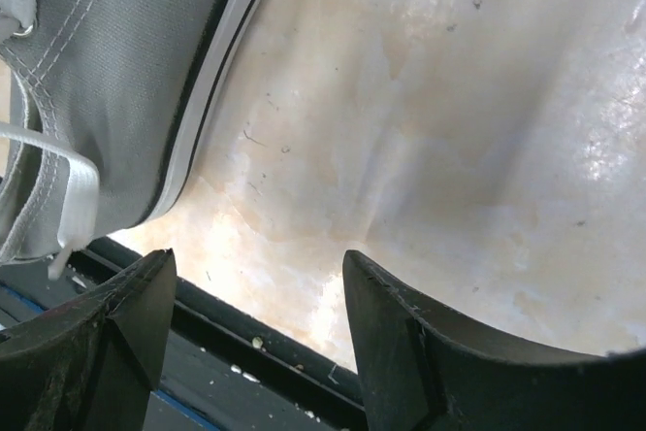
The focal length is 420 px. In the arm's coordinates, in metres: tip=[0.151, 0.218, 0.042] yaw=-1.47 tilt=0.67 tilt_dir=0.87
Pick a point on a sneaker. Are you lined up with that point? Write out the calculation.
Sneaker: at (113, 38)
Going straight down, the gripper lands at: (295, 222)
Error right in the picture ≈ -0.041 m
Error up in the picture ≈ 0.072 m
Picture right, in the arm's axes = (cos(yaw), sin(yaw)) = (cos(-1.47), sin(-1.47)) = (0.101, -0.995)
Picture up, in the arm's axes = (-sin(yaw), cos(yaw)) = (0.995, 0.101)
Move = error right × picture right + error up × picture up = -0.041 × (0.101, -0.995) + 0.072 × (0.995, 0.101) = (0.067, 0.048) m
New position = tip + move = (0.151, 0.218) + (0.067, 0.048) = (0.218, 0.266) m
Length of the move = √(0.067² + 0.048²) = 0.082 m
Lined up (within 0.02 m)? 0.082 ≥ 0.02, so no
